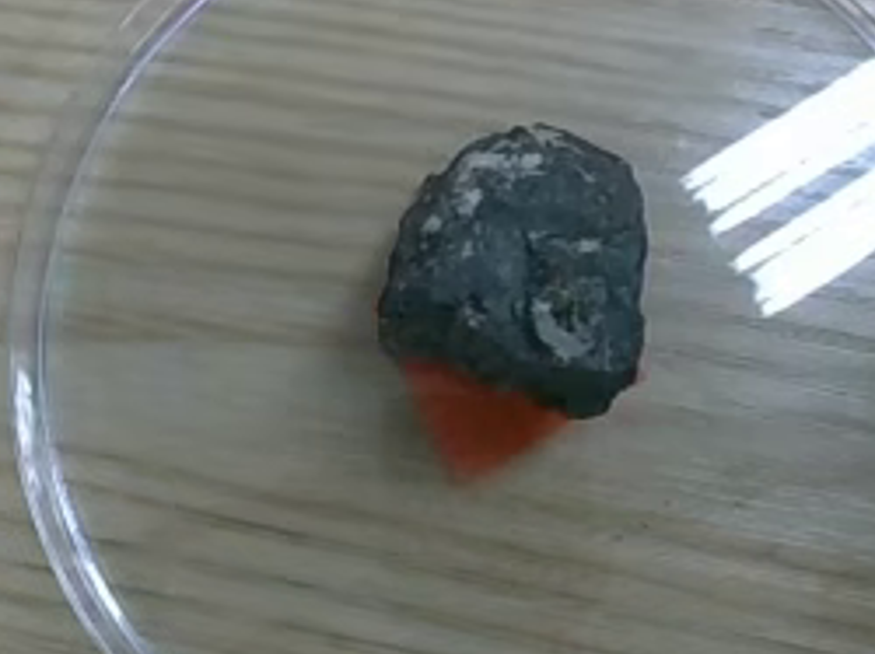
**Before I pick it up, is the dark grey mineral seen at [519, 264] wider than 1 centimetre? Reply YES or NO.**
YES

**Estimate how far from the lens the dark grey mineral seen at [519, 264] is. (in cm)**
12.0 centimetres

